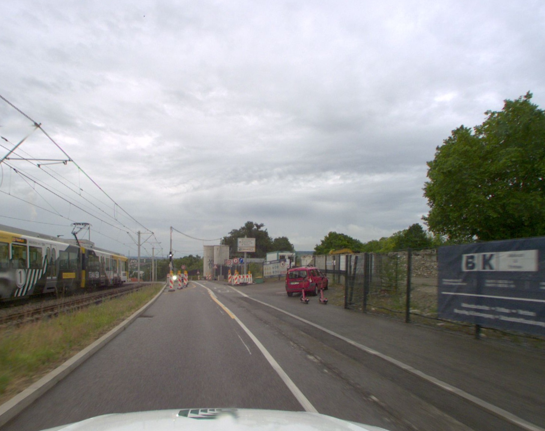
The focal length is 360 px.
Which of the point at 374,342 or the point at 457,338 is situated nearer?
the point at 374,342

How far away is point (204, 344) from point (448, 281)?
19.9 feet

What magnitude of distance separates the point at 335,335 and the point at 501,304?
322 centimetres

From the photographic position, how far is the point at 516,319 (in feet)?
25.2

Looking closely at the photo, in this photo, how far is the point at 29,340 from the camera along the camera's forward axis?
18.0 feet

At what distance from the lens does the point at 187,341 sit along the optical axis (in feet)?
25.1

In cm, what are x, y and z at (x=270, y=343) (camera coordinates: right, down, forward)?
(-6, 270, 763)

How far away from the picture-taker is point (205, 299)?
19.4m

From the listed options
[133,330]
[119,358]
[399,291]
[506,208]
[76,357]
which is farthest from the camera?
[506,208]

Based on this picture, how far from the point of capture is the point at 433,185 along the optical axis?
68.8 m

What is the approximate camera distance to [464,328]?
9.86 m

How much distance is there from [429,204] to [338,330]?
6380 cm

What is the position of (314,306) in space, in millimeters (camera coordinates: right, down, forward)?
(1713, 3871, 15823)

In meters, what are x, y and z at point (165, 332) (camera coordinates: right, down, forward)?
(-2.78, 2.95, 8.80)

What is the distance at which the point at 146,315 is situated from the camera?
12064 millimetres

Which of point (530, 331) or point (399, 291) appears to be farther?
point (399, 291)

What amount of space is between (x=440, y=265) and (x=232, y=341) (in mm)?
5508

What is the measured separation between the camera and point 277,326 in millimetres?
10152

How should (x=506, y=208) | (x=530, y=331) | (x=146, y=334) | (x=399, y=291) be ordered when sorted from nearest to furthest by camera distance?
(x=530, y=331), (x=146, y=334), (x=399, y=291), (x=506, y=208)

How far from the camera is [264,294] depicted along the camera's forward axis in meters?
23.9

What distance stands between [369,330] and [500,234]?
187 ft

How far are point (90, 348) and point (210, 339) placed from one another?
2.81 m
